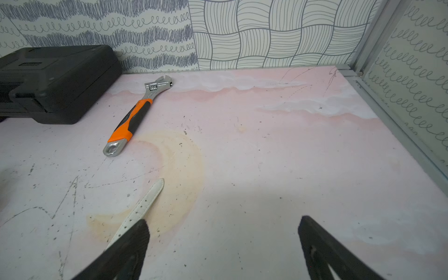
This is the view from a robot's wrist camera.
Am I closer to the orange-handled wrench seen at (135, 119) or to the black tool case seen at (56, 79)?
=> orange-handled wrench
